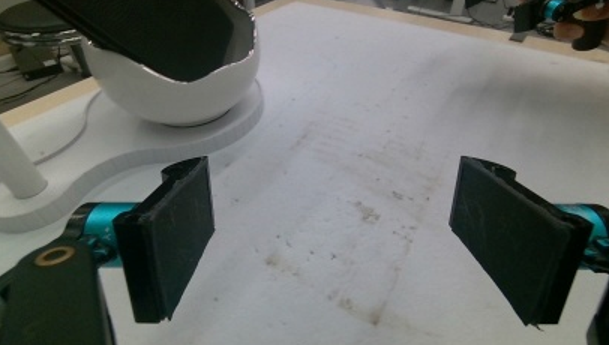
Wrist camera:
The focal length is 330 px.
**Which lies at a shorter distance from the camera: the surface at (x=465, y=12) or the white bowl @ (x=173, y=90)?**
the white bowl @ (x=173, y=90)

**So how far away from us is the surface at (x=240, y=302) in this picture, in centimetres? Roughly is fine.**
approximately 18 cm

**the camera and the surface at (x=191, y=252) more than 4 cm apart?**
yes

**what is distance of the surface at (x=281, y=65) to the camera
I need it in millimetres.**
approximately 412 mm

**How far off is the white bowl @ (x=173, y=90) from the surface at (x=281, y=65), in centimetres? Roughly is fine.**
approximately 21 cm

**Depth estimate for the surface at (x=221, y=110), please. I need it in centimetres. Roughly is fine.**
approximately 27 cm

